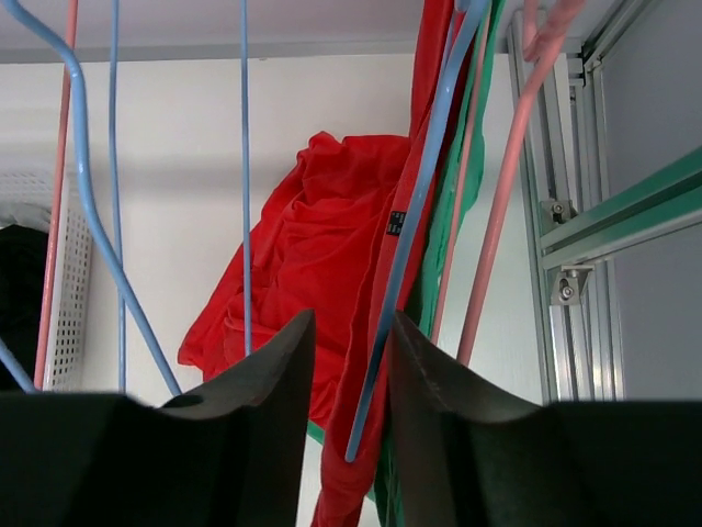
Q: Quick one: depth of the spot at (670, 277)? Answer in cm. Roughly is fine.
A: 41 cm.
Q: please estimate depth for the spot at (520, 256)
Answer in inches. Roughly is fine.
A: 20 in.
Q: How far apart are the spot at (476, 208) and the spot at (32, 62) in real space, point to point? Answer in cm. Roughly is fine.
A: 65 cm.
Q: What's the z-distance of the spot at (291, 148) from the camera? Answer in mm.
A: 557 mm.
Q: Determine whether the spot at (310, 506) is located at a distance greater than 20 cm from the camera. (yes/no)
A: Yes.
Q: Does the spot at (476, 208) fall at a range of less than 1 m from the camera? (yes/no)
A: Yes.
